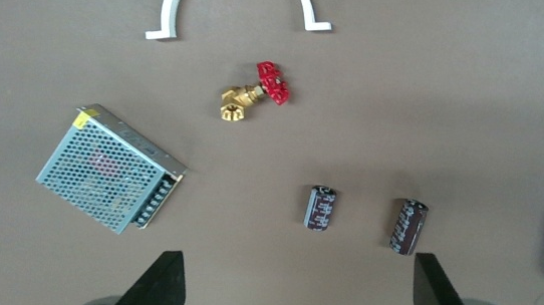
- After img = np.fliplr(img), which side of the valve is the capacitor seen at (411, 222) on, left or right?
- left
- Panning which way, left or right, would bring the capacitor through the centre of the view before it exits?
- right
